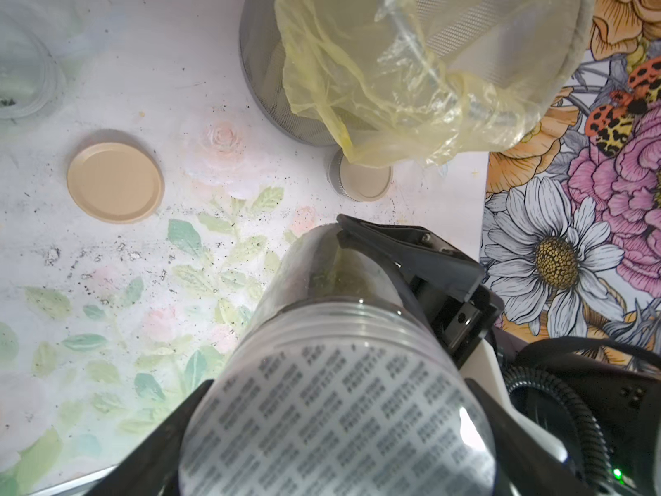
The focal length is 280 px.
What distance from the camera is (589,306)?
52.6 centimetres

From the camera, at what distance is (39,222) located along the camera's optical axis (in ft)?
0.952

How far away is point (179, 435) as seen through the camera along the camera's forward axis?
7.4 centimetres

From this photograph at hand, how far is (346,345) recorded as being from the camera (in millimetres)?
65

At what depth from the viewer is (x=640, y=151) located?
45.7 cm

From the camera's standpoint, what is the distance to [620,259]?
0.485m

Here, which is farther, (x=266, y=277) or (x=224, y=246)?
(x=266, y=277)

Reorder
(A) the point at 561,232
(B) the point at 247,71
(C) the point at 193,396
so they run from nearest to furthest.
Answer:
(C) the point at 193,396
(B) the point at 247,71
(A) the point at 561,232

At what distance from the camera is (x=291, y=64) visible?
0.196 metres

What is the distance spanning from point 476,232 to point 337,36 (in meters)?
0.594

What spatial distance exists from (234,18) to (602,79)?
25.71 inches

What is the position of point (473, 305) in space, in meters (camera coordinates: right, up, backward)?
(0.085, -0.032, -0.163)

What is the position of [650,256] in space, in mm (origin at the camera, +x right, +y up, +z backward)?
(547, -14, -451)

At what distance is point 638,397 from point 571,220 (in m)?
0.541

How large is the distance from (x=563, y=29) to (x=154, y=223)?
449 millimetres

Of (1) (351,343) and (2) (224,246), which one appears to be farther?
(2) (224,246)

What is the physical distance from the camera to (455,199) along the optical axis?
580 mm
